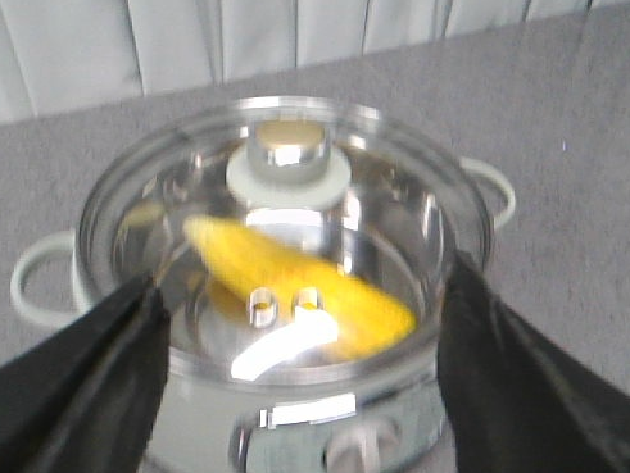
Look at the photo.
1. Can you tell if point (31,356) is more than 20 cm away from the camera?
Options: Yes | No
No
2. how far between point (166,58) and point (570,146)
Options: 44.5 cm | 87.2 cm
44.5 cm
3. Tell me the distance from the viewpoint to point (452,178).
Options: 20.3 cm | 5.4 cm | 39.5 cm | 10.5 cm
39.5 cm
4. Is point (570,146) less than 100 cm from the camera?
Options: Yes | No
Yes
